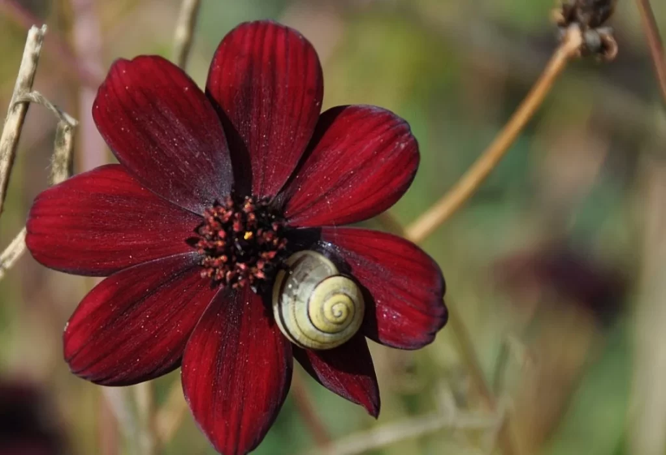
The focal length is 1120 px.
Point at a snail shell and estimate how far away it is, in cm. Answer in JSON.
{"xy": [316, 303], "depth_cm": 10.9}
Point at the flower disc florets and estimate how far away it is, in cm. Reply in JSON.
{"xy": [240, 243], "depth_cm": 12.1}
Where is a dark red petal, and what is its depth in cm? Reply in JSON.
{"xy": [266, 101], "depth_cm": 11.8}
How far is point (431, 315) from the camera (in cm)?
11.8
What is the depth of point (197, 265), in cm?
12.3
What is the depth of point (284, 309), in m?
0.115
